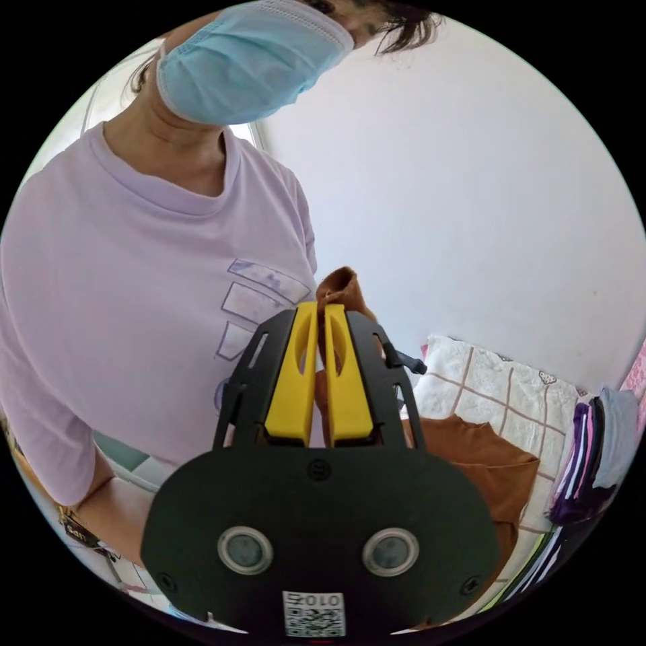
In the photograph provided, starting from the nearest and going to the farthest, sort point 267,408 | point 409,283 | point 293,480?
1. point 293,480
2. point 267,408
3. point 409,283

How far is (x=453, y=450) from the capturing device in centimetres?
47.2

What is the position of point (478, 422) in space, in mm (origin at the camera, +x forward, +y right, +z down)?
(515, 579, 352)

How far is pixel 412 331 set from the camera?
3.173 feet

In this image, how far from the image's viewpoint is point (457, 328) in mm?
751

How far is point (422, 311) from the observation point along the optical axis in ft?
2.801

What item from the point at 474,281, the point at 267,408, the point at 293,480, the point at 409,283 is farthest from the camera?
the point at 409,283

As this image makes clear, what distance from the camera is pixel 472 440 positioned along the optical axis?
1.550 ft

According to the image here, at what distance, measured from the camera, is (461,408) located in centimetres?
58.4

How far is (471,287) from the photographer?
61.0cm

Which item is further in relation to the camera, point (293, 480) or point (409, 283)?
point (409, 283)

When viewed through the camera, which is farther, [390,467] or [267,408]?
[267,408]

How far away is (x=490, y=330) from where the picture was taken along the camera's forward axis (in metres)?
0.624

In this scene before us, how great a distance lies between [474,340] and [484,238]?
461mm

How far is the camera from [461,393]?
62.7cm

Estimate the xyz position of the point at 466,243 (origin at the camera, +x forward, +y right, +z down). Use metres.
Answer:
(0.531, 0.522, -0.310)

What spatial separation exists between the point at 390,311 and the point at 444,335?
31.6 centimetres

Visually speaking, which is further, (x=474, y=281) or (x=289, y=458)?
(x=474, y=281)

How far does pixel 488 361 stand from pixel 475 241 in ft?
1.725

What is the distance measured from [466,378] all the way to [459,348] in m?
0.155

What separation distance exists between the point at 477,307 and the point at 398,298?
0.387m

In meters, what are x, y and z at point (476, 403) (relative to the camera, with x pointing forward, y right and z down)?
(0.572, 0.606, 0.296)

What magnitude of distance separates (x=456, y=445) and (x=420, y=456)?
71.2 cm
